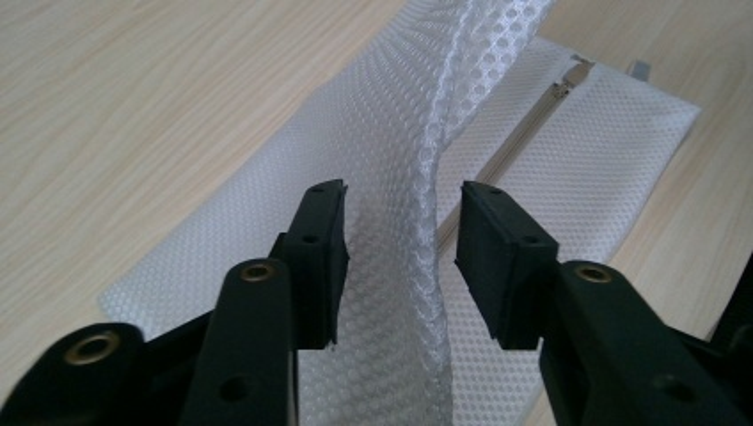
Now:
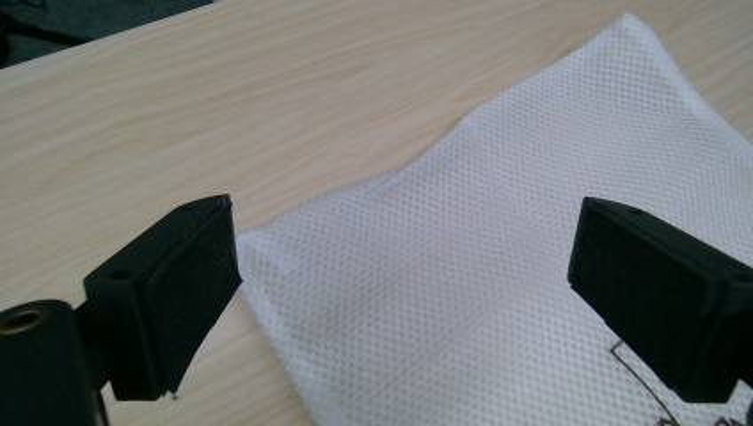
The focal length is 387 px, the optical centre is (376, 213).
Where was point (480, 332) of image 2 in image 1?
[167, 166]
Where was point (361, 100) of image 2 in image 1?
[49, 30]
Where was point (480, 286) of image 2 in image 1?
[165, 135]
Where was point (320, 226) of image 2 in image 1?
[22, 136]
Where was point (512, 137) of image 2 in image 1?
[187, 21]
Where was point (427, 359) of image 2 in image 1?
[125, 198]
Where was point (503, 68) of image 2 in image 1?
out of view
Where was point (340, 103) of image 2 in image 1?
[29, 38]
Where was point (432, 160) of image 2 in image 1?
[119, 58]
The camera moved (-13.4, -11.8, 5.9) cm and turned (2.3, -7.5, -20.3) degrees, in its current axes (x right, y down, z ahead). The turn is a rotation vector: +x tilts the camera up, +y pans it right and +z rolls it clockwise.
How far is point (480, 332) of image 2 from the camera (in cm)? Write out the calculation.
In image 1: (167, 166)
Lens distortion: small
With the camera's turn undone = (167, 166) rotated by (-2.3, 7.5, 20.3) degrees = (253, 127)
Disparity in x = 253 - 480 = -227 px
Pixels from centre = 253 - 376 = -123 px
Depth = (focal length * move right - pixels from centre * move ahead) / disparity = (387 * (-13.4) - (-123) * 5.9) / (-227) = (-5185.8 - (-725.7)) / (-227) = -4460.1 / (-227) = 19.6 cm
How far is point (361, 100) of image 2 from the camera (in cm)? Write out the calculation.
In image 1: (49, 30)
Lens distortion: small
With the camera's turn undone = (49, 30) rotated by (-2.3, 7.5, 20.3) degrees = (202, -20)
Disparity in x = 202 - 361 = -159 px
Pixels from centre = 202 - 376 = -174 px
Depth = (focal length * move right - pixels from centre * move ahead) / disparity = (387 * (-13.4) - (-174) * 5.9) / (-159) = (-5185.8 - (-1026.6)) / (-159) = -4159.2 / (-159) = 26.2 cm
